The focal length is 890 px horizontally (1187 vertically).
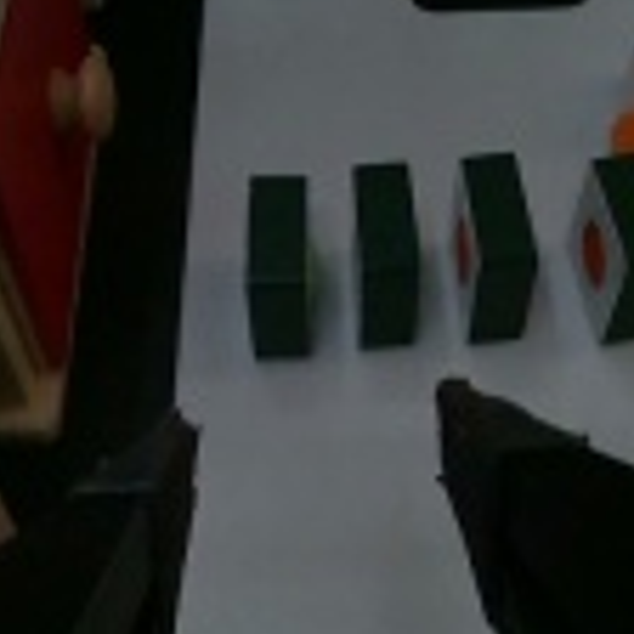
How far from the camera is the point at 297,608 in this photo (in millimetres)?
288

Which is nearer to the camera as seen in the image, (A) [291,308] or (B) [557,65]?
(A) [291,308]

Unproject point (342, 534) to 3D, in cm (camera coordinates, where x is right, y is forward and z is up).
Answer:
(0.8, 29.8, -5.5)

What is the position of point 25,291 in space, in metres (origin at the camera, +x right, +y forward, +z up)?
(-0.096, 0.290, 0.006)

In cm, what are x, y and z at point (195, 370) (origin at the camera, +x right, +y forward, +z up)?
(-4.5, 32.7, -1.5)

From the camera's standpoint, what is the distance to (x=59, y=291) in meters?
0.318

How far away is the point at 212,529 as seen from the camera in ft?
0.985

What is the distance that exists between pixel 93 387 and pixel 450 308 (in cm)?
13.5

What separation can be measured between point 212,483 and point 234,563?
2.4 centimetres

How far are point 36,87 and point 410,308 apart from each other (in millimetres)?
141

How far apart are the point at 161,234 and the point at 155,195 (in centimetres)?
1.7

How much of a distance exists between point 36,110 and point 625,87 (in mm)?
225

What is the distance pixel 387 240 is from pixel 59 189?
12.0 cm

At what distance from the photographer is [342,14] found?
1.343 ft

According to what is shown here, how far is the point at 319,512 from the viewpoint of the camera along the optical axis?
0.302 meters

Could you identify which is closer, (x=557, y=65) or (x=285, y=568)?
(x=285, y=568)

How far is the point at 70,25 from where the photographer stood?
13.51 inches

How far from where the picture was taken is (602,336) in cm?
32.4

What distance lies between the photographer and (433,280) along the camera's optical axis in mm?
342

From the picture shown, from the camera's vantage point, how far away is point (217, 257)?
350 mm
